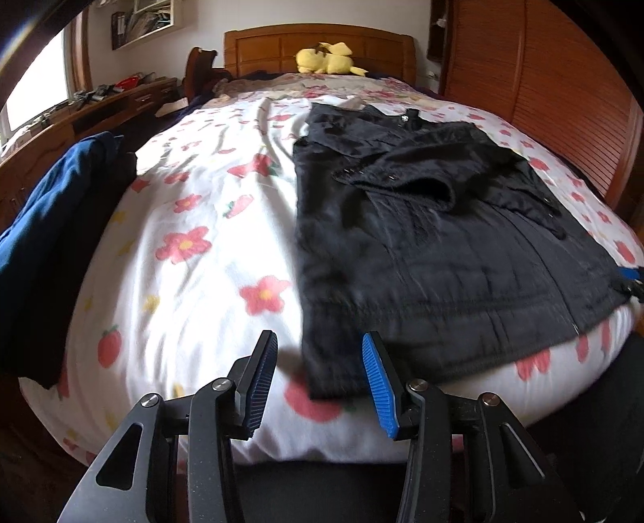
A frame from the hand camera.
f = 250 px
- Where along the depth axis is the black jacket near <435, 241>, counting from the camera? Use centimeters.
- 18.1 cm
- How far off is the yellow plush toy near <325, 57> from whoever took this picture? Use centimeters.
- 131.4 cm
- Does the spot at pixel <117, 293> lie beyond 10 cm of the camera?
- Yes
